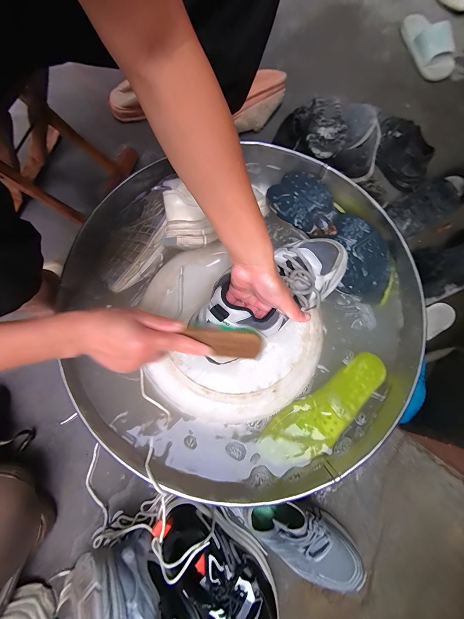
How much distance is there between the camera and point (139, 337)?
1.011 ft

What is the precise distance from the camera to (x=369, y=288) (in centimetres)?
46.4

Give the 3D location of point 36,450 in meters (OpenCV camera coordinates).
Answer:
(-0.406, 0.291, 0.541)

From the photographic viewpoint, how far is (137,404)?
0.42 metres

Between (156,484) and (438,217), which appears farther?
(438,217)

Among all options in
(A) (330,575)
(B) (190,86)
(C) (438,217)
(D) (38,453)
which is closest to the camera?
(B) (190,86)

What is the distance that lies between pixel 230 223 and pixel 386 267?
31.9 centimetres

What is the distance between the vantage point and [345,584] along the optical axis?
1.476ft

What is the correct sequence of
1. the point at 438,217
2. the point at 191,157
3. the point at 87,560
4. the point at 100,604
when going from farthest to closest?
the point at 438,217
the point at 87,560
the point at 100,604
the point at 191,157

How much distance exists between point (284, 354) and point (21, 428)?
549 mm

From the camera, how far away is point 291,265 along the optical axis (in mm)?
405

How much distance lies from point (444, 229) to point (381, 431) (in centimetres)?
53.6

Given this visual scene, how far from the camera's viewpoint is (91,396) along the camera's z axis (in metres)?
0.41

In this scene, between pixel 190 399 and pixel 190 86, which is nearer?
pixel 190 86

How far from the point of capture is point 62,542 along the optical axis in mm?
499

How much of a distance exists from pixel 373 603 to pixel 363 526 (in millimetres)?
121

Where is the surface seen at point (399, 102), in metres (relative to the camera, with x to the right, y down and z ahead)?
(0.486, -0.601, 0.757)

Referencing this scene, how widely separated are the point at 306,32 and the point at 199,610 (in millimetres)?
1497

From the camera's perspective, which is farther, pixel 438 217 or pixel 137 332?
pixel 438 217

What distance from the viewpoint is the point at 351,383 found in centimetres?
43.2

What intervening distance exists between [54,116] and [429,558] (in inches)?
46.04

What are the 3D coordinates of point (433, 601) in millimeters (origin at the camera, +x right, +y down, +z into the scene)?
(375, 542, 485)

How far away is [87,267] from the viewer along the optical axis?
0.47m
